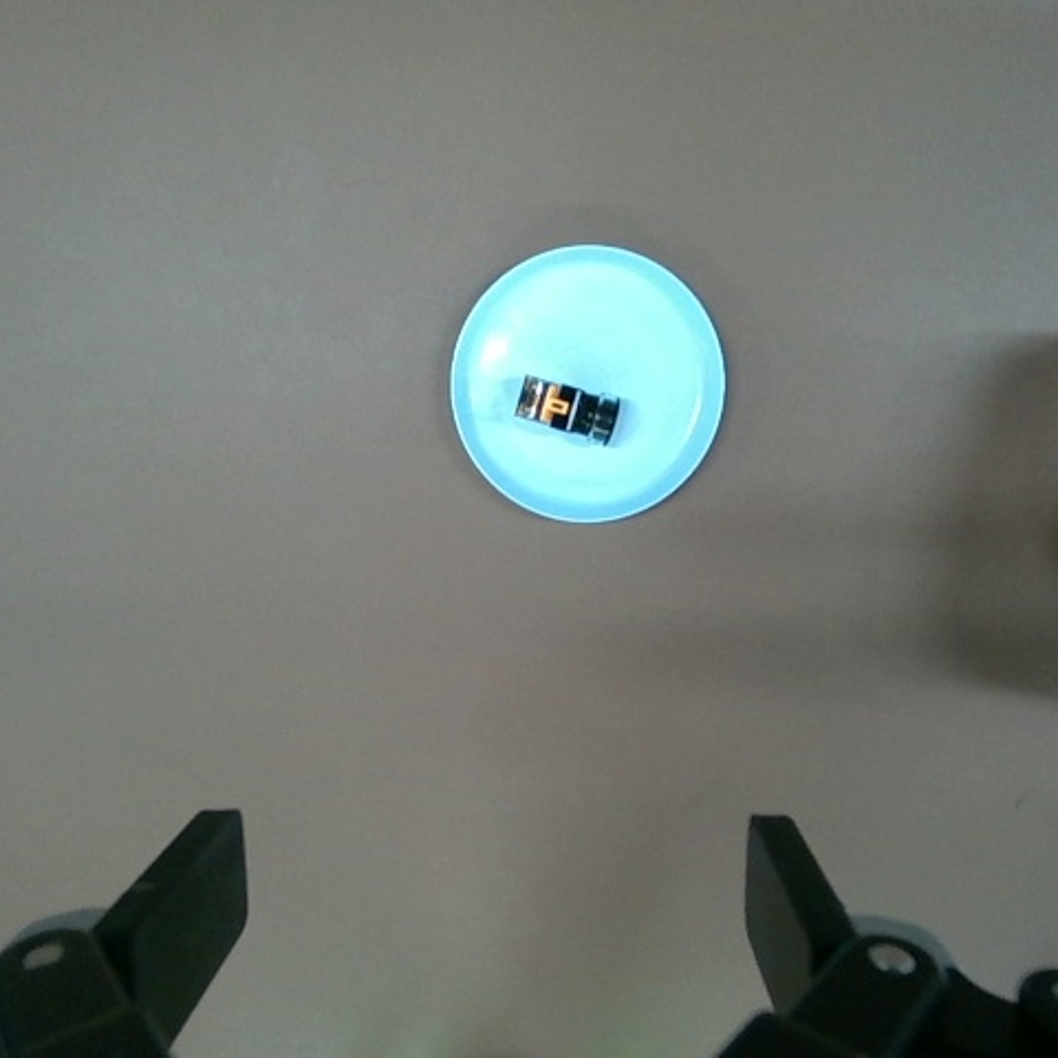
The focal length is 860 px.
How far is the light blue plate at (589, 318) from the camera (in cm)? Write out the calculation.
Actual span ≈ 18.5 cm
Opposite edges: (588, 245), (588, 521)
Span in pixels = 521 - 245 = 276 px
Depth = focal length × actual span / span in pixels = 860 × 18.5 / 276 = 57.6 cm
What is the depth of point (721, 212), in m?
0.577
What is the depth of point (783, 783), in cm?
63.8
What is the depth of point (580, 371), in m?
0.589
